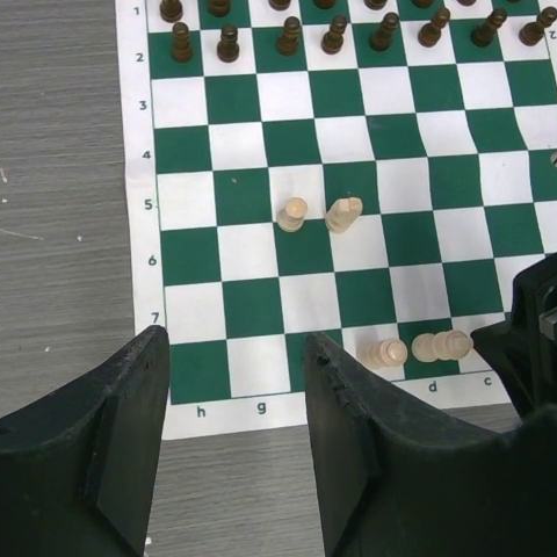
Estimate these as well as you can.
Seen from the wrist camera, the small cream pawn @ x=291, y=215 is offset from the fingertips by 0.033 meters right.
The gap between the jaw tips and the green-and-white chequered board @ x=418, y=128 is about 0.269 meters.
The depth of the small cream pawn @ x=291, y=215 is 0.305 meters.
